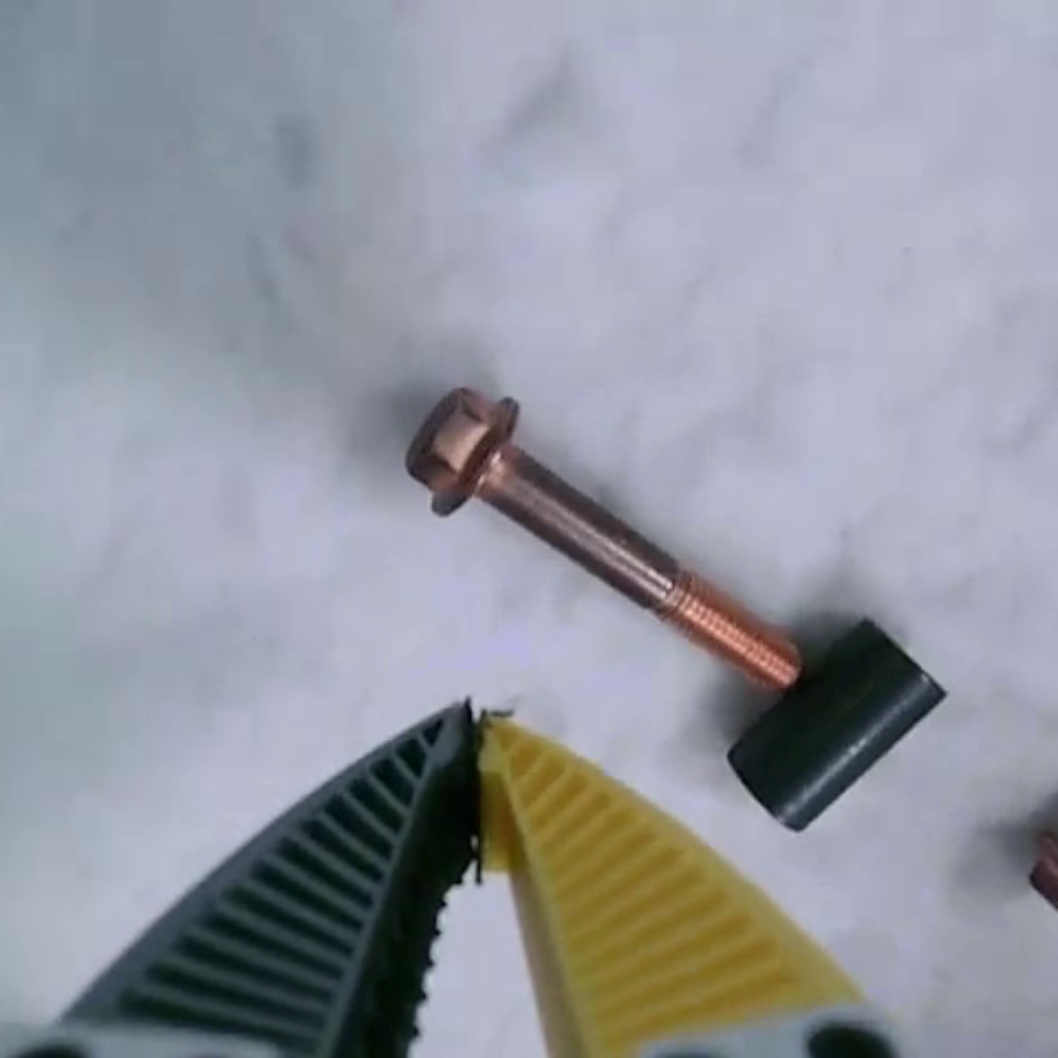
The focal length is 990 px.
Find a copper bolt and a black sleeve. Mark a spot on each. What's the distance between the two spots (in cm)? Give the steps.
Copper bolt: pixel (589, 534), depth: about 15.6 cm
Black sleeve: pixel (838, 721), depth: about 16.3 cm
Offset across the image: about 5.1 cm
Depth offset = 16.3 - 15.6 = 0.7 cm
Straight-line distance = sqrt(offset across the image^2 + depth offset^2) = sqrt(5.1^2 + 0.7^2) = 5.1 cm
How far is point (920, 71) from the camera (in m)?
0.146
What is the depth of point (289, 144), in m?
0.145
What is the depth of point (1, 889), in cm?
18.2
